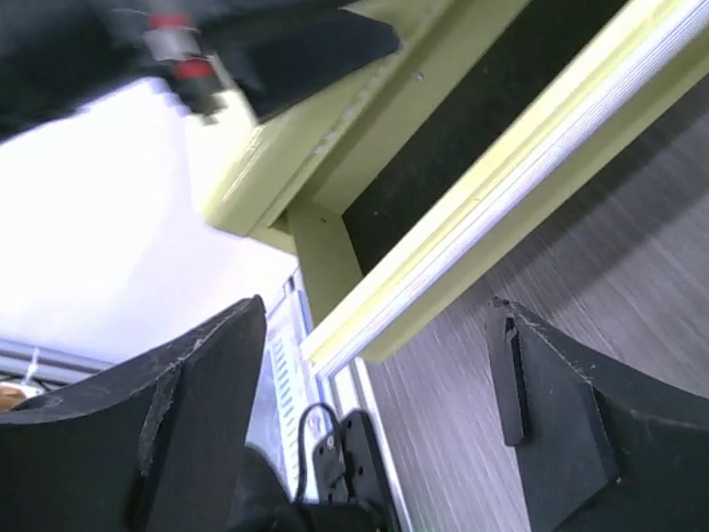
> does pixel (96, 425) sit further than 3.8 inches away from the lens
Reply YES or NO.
NO
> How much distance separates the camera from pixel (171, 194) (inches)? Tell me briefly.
The estimated depth of pixel (171, 194) from the camera is 20.2 inches.
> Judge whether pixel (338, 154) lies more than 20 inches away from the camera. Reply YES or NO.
NO
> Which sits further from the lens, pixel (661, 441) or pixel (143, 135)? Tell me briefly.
Of pixel (143, 135) and pixel (661, 441), the one farther from the camera is pixel (143, 135).
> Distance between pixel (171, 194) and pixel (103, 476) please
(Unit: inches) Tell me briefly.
The direct distance between pixel (171, 194) and pixel (103, 476) works out to 18.8 inches.
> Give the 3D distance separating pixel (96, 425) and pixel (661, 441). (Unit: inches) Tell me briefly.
Measured point to point, pixel (96, 425) and pixel (661, 441) are 2.7 inches apart.
